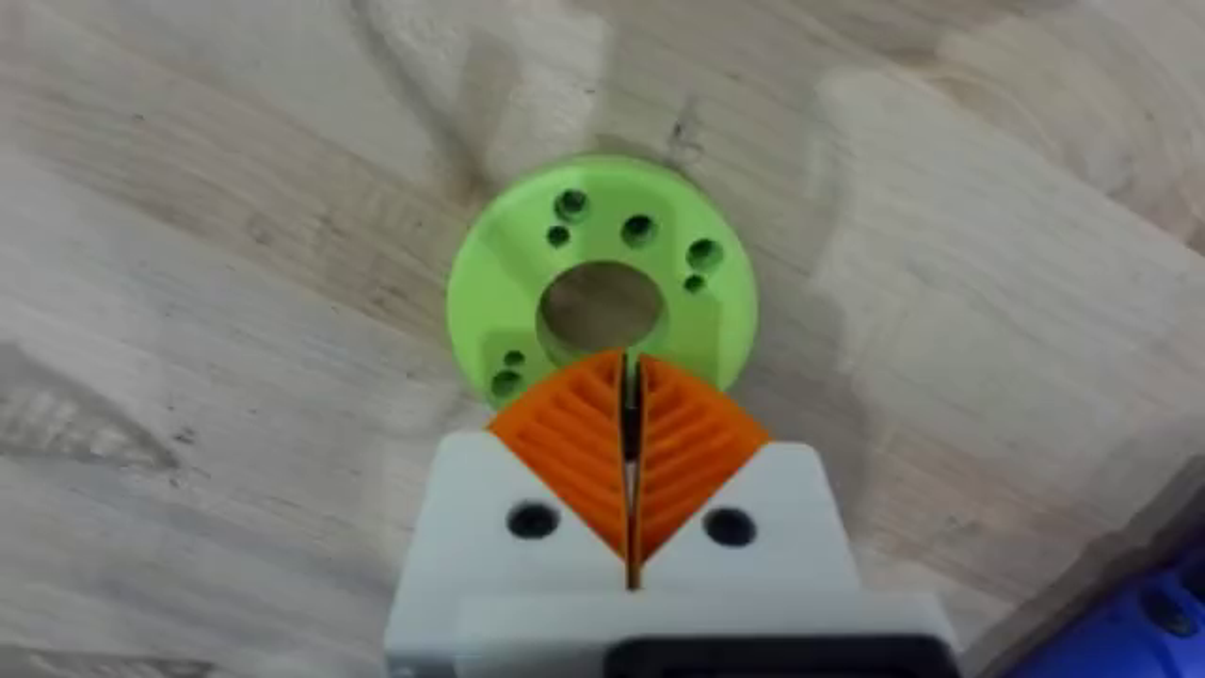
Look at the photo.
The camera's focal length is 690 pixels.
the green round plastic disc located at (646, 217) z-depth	191 millimetres
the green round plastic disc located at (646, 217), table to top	20 millimetres
